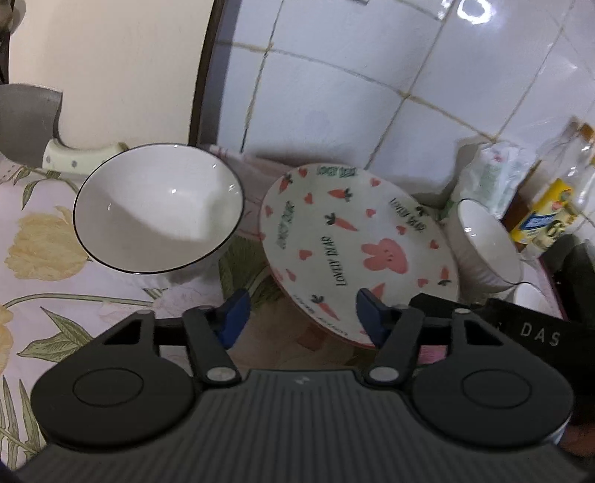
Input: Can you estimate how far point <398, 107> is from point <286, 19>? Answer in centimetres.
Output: 14.9
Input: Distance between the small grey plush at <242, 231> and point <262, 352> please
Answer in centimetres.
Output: not in this picture
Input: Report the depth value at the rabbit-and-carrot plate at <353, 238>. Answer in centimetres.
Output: 27.1
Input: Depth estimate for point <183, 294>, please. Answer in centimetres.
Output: 18.5
